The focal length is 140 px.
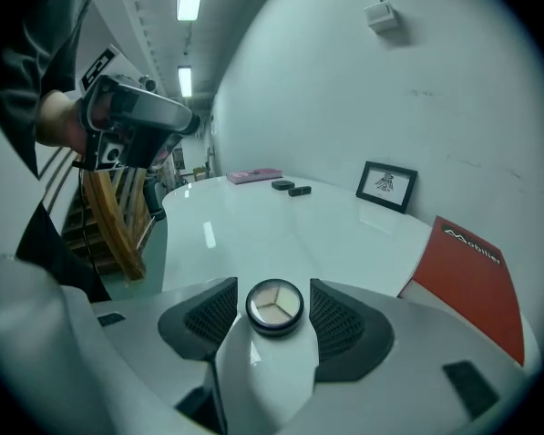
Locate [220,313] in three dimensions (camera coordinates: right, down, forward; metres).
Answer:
(-0.032, 0.061, 0.074)

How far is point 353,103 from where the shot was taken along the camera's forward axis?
337 millimetres

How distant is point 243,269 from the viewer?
15.7 centimetres

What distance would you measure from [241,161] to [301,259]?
148.4cm

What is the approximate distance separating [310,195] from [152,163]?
375mm

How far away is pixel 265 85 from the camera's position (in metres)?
0.71

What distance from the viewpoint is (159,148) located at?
0.11 m

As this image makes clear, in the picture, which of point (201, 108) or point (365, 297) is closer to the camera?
point (365, 297)

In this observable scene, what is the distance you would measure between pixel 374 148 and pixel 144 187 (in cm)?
256.9

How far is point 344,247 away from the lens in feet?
0.62

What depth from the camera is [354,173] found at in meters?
0.42

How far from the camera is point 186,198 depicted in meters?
0.42

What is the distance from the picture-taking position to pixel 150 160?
11.7 centimetres

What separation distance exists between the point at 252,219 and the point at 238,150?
1475 mm

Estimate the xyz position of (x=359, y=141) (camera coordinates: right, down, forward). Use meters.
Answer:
(0.286, -0.242, 0.371)

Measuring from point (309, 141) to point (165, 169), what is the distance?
313.9cm

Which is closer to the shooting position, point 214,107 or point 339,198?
point 339,198

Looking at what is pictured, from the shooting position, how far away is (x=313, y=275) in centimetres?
14.7

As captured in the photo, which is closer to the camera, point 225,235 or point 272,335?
point 272,335

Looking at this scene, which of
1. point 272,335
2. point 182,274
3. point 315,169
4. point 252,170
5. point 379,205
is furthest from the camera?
point 252,170

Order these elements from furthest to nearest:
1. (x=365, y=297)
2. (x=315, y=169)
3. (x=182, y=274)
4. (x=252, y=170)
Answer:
(x=252, y=170)
(x=315, y=169)
(x=182, y=274)
(x=365, y=297)

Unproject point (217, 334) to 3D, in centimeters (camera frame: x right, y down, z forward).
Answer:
(-3.4, 7.6, 7.0)

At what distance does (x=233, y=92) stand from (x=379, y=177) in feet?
5.94
